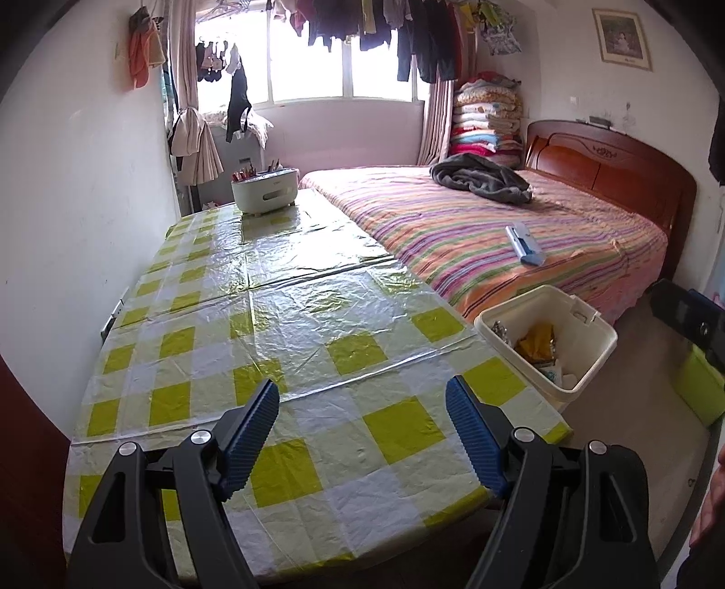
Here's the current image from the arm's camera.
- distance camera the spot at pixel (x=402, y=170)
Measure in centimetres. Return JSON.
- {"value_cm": 140.7}
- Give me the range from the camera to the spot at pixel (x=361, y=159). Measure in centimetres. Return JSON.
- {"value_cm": 261.7}
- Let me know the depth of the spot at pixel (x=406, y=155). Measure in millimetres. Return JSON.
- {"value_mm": 2733}
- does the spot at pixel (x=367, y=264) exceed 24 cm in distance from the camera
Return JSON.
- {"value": true}
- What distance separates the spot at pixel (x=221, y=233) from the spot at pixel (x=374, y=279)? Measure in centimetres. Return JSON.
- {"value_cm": 51.0}
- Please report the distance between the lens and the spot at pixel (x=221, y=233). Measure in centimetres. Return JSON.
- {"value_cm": 69.3}
